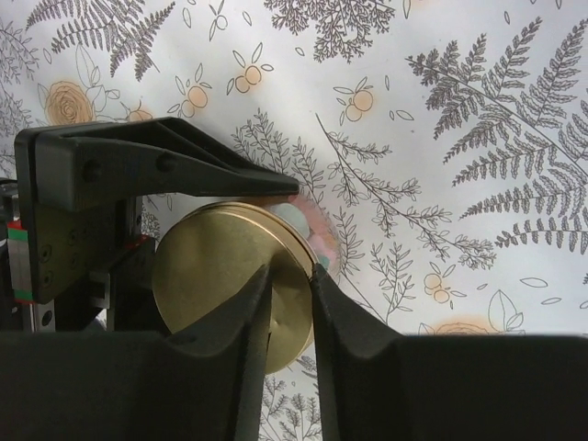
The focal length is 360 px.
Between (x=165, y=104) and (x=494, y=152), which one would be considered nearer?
(x=494, y=152)

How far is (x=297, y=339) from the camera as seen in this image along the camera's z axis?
157mm

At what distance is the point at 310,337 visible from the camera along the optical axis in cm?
15.6

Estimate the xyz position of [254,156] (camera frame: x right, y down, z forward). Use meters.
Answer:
(-0.023, -0.039, 0.209)

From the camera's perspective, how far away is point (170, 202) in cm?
23.7

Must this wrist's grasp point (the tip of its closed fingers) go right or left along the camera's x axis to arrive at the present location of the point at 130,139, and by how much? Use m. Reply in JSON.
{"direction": "left", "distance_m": 0.069}

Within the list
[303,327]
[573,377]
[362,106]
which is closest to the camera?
[573,377]

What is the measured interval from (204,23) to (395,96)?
0.358ft

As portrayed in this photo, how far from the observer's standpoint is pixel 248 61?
0.192 metres

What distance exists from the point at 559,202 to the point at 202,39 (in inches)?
7.88

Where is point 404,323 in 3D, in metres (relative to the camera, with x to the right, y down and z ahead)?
(0.066, 0.059, 0.215)

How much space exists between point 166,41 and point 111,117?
6.3 cm

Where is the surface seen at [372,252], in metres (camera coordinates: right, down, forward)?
(0.045, 0.016, 0.207)

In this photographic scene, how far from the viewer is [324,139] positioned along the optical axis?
194 millimetres

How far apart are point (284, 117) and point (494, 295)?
0.149m

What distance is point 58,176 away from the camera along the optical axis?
0.109 metres

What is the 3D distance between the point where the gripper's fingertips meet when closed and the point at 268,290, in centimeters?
2.6

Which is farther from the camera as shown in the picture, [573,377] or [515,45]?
[515,45]

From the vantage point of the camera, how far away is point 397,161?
0.186 meters

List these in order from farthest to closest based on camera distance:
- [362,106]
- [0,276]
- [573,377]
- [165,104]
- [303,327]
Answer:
[165,104] > [362,106] > [303,327] > [0,276] > [573,377]

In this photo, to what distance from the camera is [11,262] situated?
0.120m

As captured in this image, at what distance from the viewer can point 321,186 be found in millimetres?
203

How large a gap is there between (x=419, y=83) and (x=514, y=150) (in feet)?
0.181

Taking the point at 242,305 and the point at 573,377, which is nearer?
the point at 573,377

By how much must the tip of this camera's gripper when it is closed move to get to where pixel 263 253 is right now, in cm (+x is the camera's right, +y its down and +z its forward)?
(-1.1, -0.7, 0.0)

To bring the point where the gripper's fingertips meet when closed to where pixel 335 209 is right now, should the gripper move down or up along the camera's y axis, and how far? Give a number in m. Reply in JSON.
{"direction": "up", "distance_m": 0.028}

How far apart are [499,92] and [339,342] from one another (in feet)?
0.494
